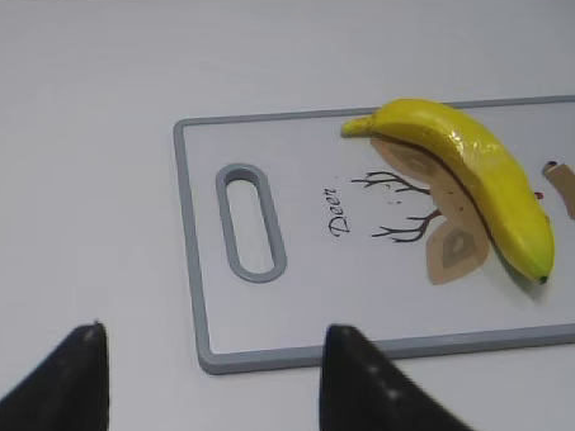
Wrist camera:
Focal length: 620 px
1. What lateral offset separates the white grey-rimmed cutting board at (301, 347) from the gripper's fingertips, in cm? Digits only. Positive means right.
5.7
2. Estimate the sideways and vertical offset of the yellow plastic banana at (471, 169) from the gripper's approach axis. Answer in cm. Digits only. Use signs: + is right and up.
(18.9, -5.9)
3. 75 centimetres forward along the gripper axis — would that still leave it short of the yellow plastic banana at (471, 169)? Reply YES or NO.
NO.
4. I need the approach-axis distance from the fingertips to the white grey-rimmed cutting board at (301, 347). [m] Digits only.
0.226
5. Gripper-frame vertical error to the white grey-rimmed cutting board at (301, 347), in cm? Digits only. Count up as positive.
-14.2
